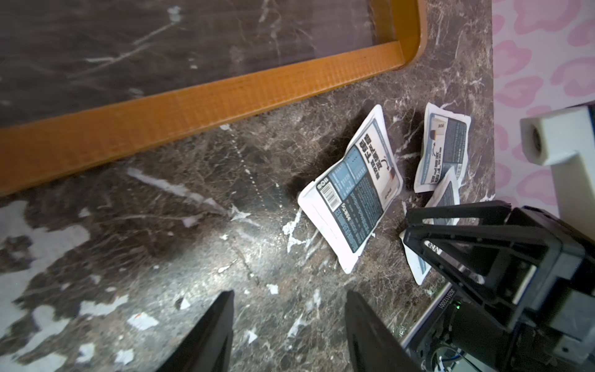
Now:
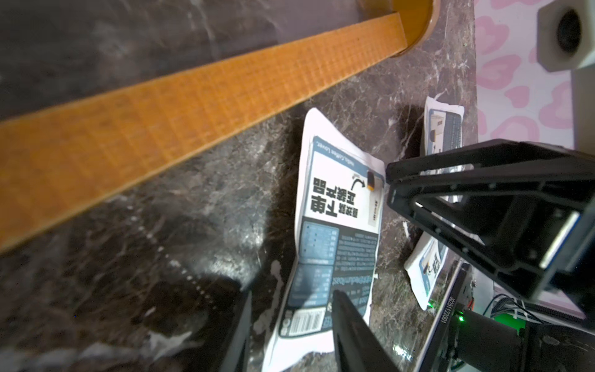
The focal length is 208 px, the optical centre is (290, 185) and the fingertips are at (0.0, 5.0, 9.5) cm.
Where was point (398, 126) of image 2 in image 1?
[402, 124]
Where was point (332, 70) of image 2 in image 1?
[345, 74]
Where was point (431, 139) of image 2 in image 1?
[431, 137]
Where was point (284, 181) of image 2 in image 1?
[310, 142]
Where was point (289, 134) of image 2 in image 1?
[316, 113]
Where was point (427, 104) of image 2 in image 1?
[428, 109]
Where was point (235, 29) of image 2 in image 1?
[291, 50]
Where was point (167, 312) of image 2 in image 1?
[241, 197]
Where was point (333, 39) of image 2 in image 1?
[348, 57]
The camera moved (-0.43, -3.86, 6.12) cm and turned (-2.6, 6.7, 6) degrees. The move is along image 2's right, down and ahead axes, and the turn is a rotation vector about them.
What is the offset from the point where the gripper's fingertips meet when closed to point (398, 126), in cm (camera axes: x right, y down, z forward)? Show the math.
Match in image 1: (402, 124)
Lens distortion: small
Corrected for the turn = (402, 124) rotated by (2.6, -6.7, -6) degrees = (367, 107)
Parallax in x = 367 − 398 = -31 px
Pixels from centre = 367 − 290 = 77 px
Depth = (focal length × move right − pixels from centre × move ahead) ÷ parallax = (208 × (-0.43) − 77 × 6.12) ÷ (-31) = (-89.44 − 471.24) ÷ (-31) = -560.68 ÷ (-31) = 18.1 cm
Right of the camera ≈ 9.4 cm
Down from the camera ≈ -4.8 cm
From the fingertips = (right, down, depth) − fingertips = (9.4, -4.8, 18.1) − (0.0, 5.0, 9.5) = (9.4, -9.8, 8.6) cm
Between the fingers? no
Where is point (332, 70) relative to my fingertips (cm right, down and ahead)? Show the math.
Match in image 1: (345, 74)
Lens distortion: small
Corrected for the turn = (345, 74) rotated by (2.6, -6.7, -6) degrees = (308, 60)
Parallax in x = 308 − 332 = -24 px
Pixels from centre = 308 − 290 = 18 px
Depth = (focal length × move right − pixels from centre × move ahead) ÷ parallax = (208 × (-0.43) − 18 × 6.12) ÷ (-24) = (-89.44 − 110.16) ÷ (-24) = -199.6 ÷ (-24) = 8.3 cm
Right of the camera ≈ 1.7 cm
Down from the camera ≈ -4.3 cm
From the fingertips = (right, down, depth) − fingertips = (1.7, -4.3, 8.3) − (0.0, 5.0, 9.5) = (1.7, -9.3, -1.2) cm
Between the fingers? no
